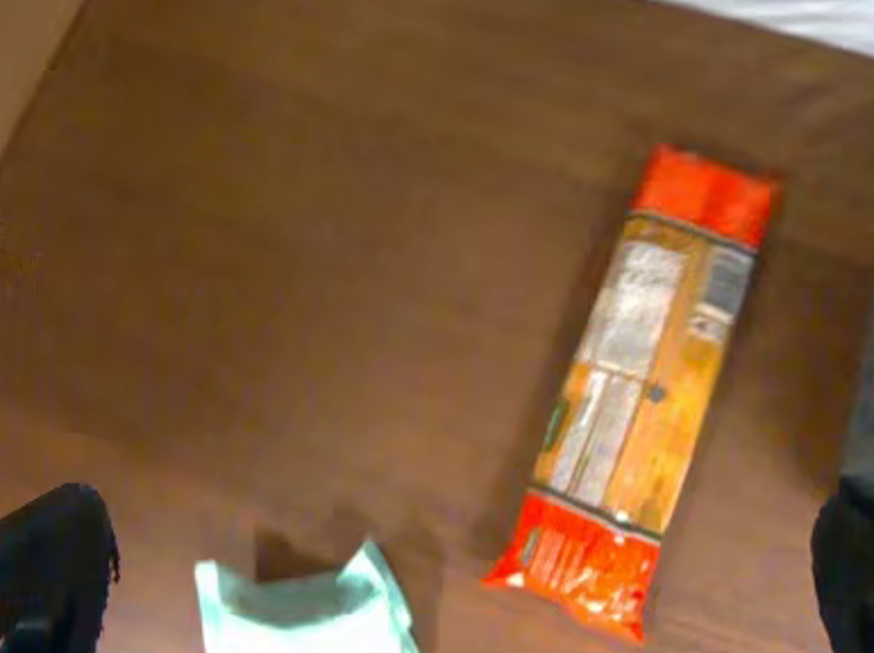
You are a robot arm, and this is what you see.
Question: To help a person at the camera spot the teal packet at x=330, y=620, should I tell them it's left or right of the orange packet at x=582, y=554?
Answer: Left

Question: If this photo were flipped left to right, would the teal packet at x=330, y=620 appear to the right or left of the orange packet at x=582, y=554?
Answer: Right

